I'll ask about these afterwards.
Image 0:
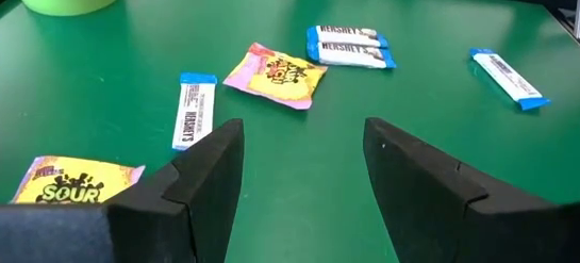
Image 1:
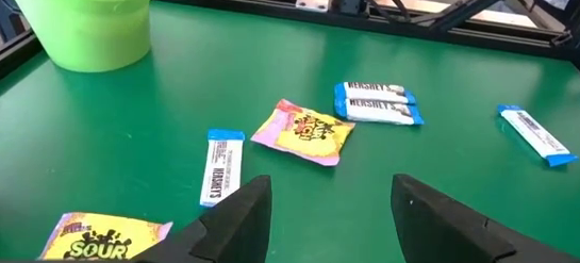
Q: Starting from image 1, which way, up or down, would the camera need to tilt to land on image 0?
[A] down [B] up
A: A
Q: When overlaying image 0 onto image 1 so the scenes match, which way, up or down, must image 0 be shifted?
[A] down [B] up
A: A
